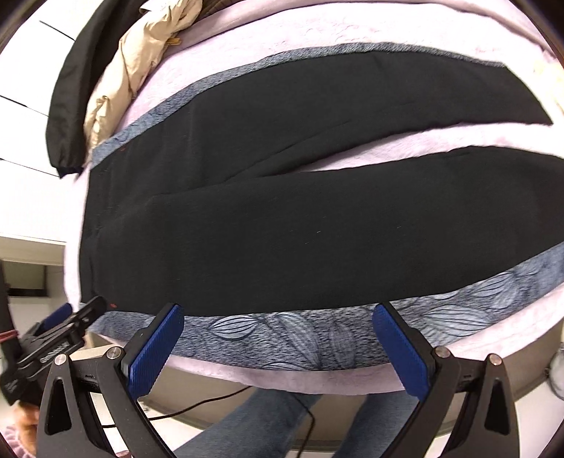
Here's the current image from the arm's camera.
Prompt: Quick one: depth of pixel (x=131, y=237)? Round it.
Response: 22cm

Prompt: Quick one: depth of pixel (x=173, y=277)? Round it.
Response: 20cm

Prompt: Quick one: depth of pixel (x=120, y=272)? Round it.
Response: 22cm

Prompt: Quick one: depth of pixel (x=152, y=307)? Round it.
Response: 20cm

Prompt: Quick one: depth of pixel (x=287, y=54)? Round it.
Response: 22cm

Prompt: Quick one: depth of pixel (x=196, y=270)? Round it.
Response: 19cm

